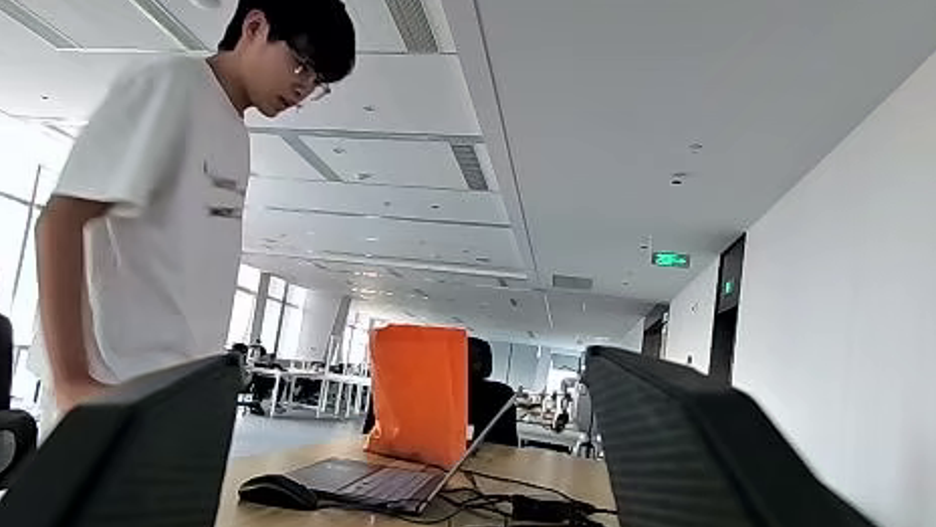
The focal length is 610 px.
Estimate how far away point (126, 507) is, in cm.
6.5
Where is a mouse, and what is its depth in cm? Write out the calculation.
Position in the image: (267, 491)
Edges: (241, 485), (315, 496)
Apparent span = √((315 - 241)² + (496 - 485)²) = 75 px
Real span ≈ 9.0 cm
Depth = focal length · real span / apparent span = 610 · 9.0 / 75 = 73.2 cm
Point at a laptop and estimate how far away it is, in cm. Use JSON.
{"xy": [352, 481], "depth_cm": 85.4}
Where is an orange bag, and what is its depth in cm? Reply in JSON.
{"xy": [410, 420], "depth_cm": 114.0}
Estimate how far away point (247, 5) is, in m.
1.030
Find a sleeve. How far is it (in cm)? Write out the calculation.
Position in the image: (128, 148)
Edges: (101, 201), (162, 80)
Apparent span = √((162 - 101)² + (201 - 80)²) = 136 px
Real span ≈ 21.4 cm
Depth = focal length · real span / apparent span = 610 · 21.4 / 136 = 96.0 cm
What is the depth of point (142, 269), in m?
0.951
